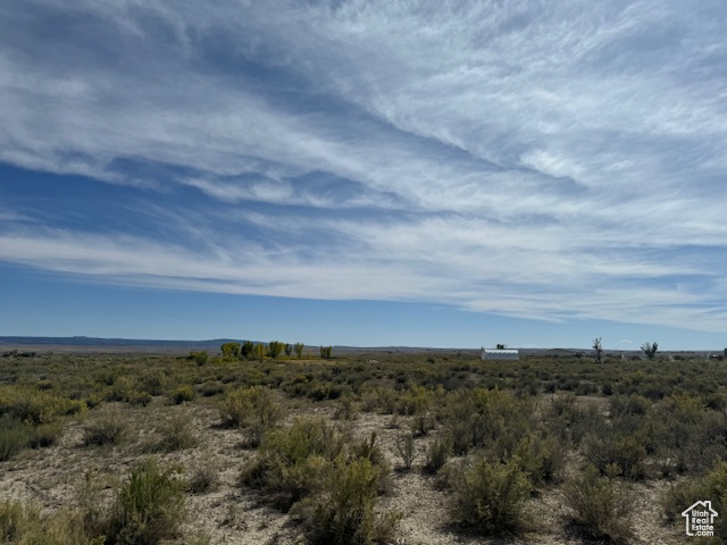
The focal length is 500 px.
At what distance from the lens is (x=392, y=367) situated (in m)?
37.9

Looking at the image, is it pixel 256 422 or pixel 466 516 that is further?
pixel 256 422

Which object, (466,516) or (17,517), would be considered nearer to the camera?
(17,517)

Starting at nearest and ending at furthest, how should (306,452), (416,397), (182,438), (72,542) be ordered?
(72,542) → (306,452) → (182,438) → (416,397)

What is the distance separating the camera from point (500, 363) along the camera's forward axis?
144ft

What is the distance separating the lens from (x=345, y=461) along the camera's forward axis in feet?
29.6

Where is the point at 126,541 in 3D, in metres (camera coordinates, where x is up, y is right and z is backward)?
(-3.37, -2.97, -6.30)

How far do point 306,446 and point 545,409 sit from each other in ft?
30.8

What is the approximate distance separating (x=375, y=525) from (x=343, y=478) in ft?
2.41

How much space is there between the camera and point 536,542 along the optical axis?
6961 millimetres

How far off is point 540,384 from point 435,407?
1083 centimetres

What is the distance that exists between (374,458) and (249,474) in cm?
247

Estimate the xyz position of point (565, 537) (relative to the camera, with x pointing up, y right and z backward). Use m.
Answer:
(-3.74, 2.84, -7.07)

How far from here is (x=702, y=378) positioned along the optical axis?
2728 cm

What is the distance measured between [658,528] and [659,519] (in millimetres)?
358

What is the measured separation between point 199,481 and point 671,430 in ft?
35.0

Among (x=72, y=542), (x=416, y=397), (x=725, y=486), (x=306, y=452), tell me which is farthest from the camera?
(x=416, y=397)

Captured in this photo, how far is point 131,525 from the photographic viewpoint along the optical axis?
21.0 ft

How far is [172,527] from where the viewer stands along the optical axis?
6824 millimetres

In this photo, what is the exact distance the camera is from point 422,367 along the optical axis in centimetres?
3722

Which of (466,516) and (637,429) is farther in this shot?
(637,429)

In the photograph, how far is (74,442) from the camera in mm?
12336

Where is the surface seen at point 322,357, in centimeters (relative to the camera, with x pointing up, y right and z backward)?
(-1152, -564, -6838)
